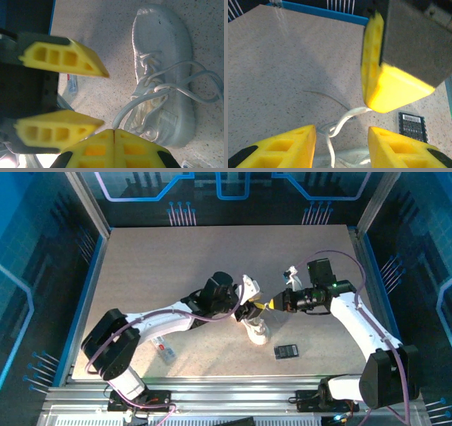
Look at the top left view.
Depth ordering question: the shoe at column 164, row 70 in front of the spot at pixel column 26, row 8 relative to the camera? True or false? true
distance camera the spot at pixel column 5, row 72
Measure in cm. 10.8 centimeters
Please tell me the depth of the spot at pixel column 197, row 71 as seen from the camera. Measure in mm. 204 millimeters
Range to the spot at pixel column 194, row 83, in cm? 20.7 centimeters
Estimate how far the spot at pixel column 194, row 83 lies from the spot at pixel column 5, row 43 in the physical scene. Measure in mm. 233 millimeters
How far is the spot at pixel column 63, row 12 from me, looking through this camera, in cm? 55.1 centimeters
